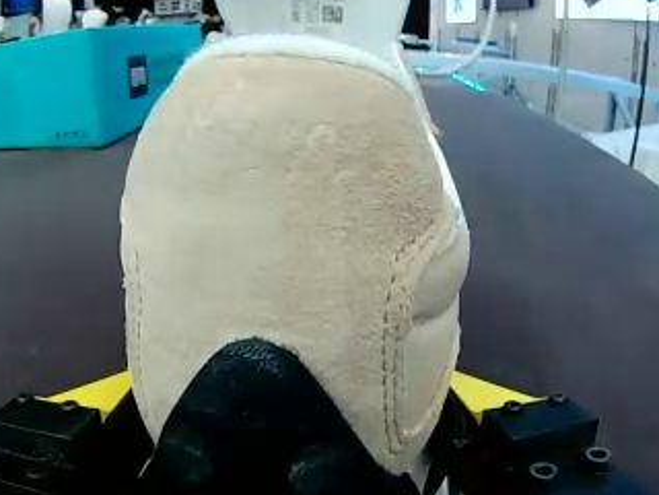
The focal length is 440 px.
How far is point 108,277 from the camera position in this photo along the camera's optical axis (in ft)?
0.702

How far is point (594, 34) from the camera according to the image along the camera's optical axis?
128.53 inches

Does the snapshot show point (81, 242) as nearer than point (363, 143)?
No

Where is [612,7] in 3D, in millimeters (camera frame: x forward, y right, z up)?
(2900, 2650, 2076)

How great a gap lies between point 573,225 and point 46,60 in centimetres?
54.8

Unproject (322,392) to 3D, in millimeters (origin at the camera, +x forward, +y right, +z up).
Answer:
(65, -1, -23)

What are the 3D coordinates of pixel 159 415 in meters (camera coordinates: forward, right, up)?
(0.071, -0.030, -0.031)

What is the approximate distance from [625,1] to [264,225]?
4.292 m

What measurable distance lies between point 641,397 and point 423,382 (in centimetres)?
14.4

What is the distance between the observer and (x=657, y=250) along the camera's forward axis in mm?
261

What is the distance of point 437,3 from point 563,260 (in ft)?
23.286

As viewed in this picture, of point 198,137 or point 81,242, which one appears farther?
point 81,242

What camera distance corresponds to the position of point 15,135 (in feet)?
1.410

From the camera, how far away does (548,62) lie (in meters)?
4.312

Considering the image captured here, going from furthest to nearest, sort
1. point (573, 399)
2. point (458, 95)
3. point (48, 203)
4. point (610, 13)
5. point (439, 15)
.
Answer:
1. point (439, 15)
2. point (610, 13)
3. point (458, 95)
4. point (48, 203)
5. point (573, 399)

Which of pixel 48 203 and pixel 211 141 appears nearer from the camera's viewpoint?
pixel 211 141

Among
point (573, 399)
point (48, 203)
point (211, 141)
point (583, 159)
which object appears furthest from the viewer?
point (583, 159)

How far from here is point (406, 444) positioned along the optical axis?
7.4cm

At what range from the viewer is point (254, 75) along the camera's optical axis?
0.189 feet

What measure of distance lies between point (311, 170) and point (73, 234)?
25.7 centimetres

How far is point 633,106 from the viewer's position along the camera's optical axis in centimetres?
221.9

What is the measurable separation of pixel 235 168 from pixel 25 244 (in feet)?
0.843

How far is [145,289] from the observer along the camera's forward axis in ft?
0.221
